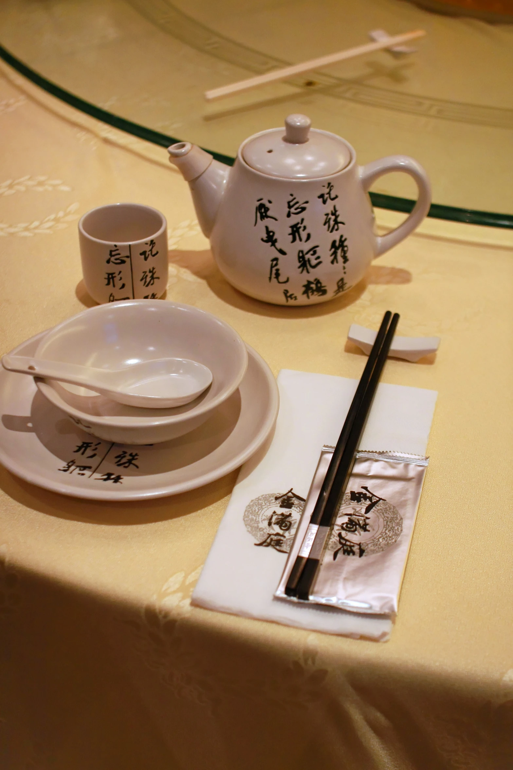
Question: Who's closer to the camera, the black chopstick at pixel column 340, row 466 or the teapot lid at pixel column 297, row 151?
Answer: black chopstick

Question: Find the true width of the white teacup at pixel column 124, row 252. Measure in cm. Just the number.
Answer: 6.3

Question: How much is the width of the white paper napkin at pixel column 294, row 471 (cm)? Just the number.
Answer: 13.0

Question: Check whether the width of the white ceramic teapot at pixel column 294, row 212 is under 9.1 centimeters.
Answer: no

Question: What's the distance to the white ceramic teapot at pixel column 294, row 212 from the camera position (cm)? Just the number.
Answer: 63.8

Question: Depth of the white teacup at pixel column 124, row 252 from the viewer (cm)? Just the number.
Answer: 63.9

